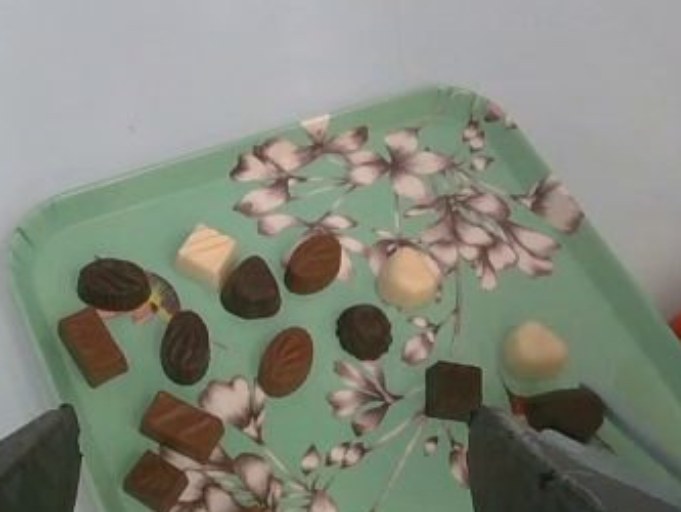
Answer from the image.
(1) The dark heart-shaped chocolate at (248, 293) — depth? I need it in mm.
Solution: around 400 mm
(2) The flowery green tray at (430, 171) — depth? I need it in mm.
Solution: around 473 mm
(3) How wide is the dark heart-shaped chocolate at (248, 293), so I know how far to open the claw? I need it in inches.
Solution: around 1.2 in
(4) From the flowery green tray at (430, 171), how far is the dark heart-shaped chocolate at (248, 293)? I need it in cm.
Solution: around 14.8 cm
